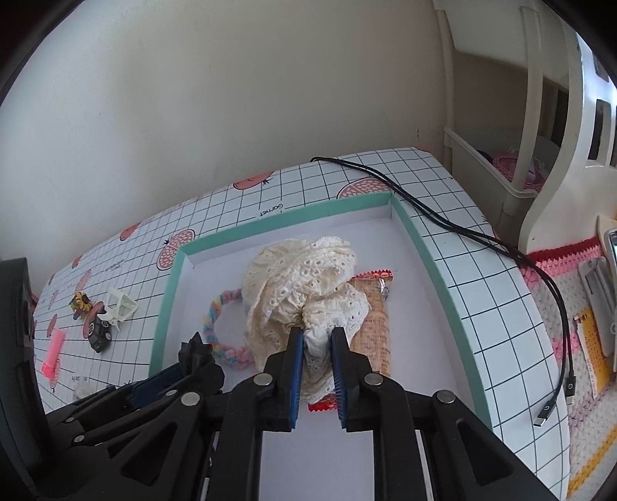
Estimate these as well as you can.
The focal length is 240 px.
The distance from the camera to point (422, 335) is fifteen centimetres.
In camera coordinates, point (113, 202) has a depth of thirty-nine centimetres.
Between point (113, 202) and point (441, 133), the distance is seventy-one centimetres.
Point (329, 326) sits eleven centimetres from the camera.
